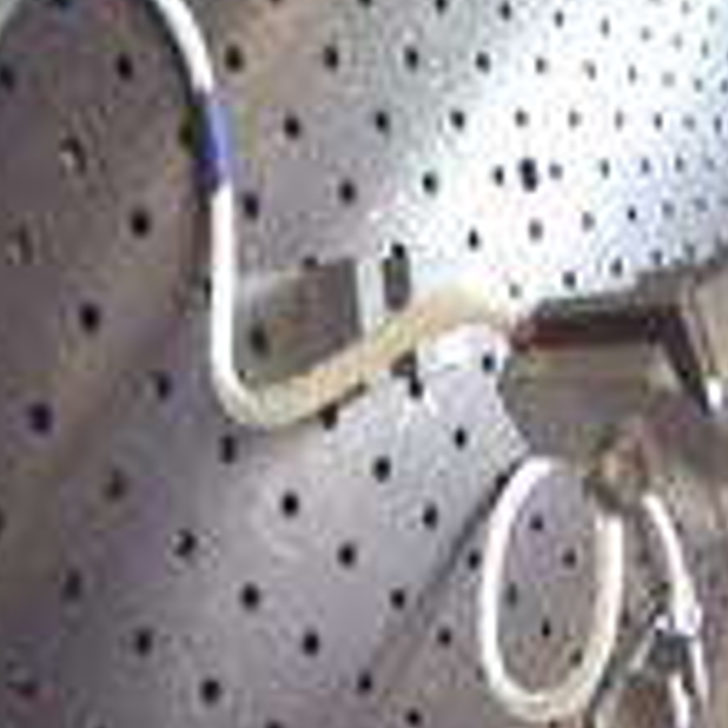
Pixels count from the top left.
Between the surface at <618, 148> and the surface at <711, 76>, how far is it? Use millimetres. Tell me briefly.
Roughly 116 millimeters in a straight line.
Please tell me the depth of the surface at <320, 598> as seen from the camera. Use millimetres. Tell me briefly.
Around 216 millimeters.
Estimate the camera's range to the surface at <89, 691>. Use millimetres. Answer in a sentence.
It's 175 millimeters away.
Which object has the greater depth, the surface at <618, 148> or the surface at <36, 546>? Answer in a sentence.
The surface at <618, 148>, it's more distant.
